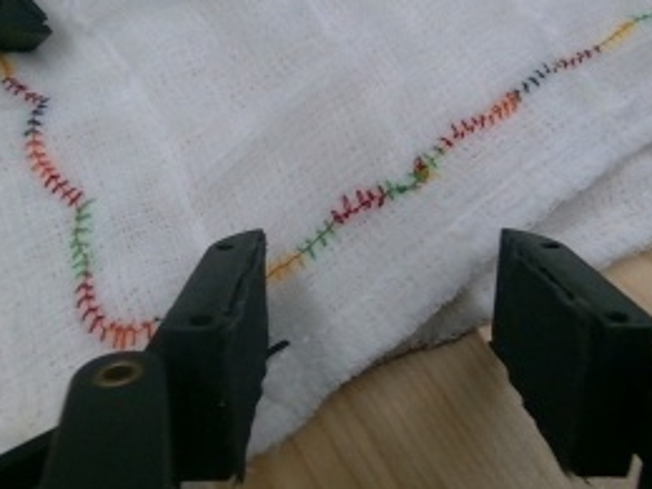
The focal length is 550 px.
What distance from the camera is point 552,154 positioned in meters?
0.12

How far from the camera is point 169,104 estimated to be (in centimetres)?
11.2

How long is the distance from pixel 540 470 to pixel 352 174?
6.6 cm

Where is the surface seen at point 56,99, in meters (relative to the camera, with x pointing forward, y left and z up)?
(0.127, 0.063, 0.034)

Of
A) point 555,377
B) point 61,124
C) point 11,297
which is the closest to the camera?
point 555,377

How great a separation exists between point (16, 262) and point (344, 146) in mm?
65

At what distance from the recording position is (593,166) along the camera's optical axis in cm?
12.3

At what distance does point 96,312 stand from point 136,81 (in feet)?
0.20

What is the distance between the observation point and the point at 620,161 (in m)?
0.12

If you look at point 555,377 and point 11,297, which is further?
point 11,297

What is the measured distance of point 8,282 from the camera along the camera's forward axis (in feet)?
0.31

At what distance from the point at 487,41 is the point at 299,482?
0.11 m

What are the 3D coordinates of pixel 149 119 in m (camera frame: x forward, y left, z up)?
(0.108, 0.035, 0.025)

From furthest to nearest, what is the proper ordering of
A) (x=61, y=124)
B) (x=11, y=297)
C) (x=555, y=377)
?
(x=61, y=124) > (x=11, y=297) > (x=555, y=377)

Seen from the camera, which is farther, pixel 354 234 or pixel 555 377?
pixel 354 234

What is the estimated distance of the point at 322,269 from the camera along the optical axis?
9.3 cm

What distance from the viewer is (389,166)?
10.8 cm

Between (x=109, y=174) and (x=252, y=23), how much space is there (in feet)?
0.16

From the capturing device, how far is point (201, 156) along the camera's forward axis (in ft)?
0.33

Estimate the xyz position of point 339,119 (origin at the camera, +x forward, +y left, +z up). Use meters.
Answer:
(0.120, -0.003, 0.028)

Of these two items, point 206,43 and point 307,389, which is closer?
point 307,389

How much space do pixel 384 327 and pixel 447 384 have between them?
1.9 centimetres

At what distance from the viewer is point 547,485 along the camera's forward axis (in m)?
0.10
